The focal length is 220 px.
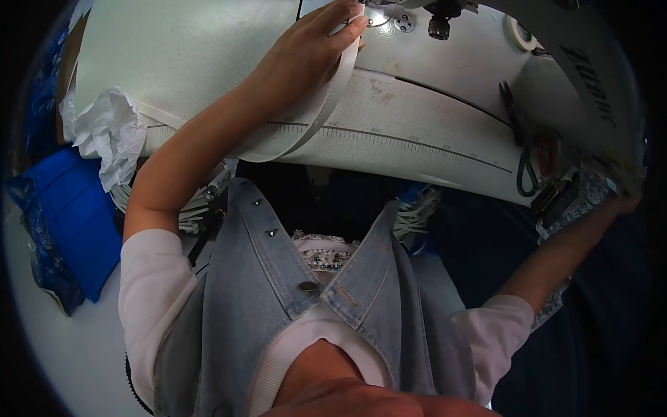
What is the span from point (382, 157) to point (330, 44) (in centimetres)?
14.9

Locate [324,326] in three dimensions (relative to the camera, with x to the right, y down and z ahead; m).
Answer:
(-0.009, 0.126, 0.207)

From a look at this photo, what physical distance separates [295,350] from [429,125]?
29.0 cm

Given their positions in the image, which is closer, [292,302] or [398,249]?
[292,302]

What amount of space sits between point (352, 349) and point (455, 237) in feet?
2.92

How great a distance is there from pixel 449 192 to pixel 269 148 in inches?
35.09

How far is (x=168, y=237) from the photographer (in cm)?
19.8

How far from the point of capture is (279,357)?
0.16 metres

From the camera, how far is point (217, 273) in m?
0.20

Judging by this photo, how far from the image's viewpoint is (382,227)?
28.7cm

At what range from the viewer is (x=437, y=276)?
3.474 feet

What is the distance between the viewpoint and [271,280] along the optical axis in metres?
0.21

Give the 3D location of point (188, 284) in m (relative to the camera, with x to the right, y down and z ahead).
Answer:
(-0.151, 0.079, 0.178)

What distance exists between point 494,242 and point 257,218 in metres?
0.85

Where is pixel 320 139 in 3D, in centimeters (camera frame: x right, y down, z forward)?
(-1.4, -8.0, 24.1)

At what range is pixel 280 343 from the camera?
0.17m

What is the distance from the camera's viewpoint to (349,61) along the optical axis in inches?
6.59

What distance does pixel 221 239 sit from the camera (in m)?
0.26

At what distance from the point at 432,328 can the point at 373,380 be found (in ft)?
0.29
